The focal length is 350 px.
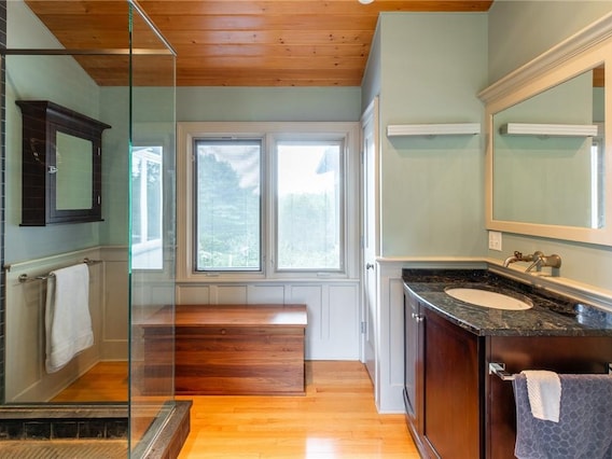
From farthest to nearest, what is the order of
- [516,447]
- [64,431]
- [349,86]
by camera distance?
[349,86]
[64,431]
[516,447]

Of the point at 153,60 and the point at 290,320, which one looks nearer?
the point at 153,60

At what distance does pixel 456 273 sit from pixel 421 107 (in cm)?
113

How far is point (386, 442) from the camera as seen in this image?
6.79ft

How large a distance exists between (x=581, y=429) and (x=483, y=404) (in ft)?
0.98

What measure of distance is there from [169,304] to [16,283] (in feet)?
3.16

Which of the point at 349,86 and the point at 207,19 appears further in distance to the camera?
the point at 349,86

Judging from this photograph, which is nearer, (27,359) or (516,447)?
(516,447)

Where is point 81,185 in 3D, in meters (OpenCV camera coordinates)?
(-1.67, -0.32, 2.58)

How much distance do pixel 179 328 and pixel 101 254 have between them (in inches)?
32.2

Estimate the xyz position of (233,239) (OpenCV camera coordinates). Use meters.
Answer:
(-0.68, 0.10, 3.26)

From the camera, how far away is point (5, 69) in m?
2.15

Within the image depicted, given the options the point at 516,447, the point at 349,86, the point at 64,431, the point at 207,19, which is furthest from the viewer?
the point at 349,86

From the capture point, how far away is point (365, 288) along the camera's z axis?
9.87 ft

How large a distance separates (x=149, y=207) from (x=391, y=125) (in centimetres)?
161

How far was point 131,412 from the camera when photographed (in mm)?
1741

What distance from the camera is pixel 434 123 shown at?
7.53 feet

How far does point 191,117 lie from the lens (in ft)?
10.5

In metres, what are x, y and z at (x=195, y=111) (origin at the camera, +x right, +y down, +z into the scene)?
(-1.02, -1.08, 3.19)

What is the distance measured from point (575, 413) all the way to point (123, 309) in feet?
8.61

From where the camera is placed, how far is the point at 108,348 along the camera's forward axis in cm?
255

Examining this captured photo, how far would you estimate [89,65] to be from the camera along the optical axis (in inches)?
96.4

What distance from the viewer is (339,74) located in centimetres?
302
